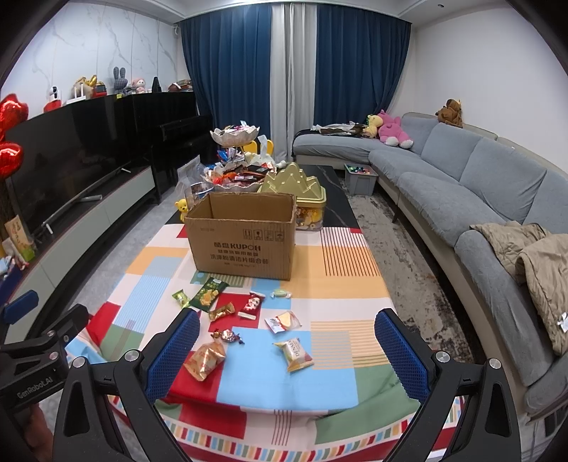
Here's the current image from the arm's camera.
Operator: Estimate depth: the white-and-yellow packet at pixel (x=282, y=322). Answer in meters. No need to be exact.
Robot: It's about 0.39 m away.
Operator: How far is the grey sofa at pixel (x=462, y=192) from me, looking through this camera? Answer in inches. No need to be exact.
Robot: I'd say 40 in.
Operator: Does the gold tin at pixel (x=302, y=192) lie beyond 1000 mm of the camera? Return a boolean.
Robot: false
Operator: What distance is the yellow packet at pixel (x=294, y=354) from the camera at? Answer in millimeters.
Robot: 319 mm, roughly.
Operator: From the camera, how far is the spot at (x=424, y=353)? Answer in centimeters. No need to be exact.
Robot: I'd estimate 7 cm.
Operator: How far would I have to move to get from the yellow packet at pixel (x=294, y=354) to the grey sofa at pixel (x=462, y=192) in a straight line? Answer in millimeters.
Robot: Around 1387 mm.
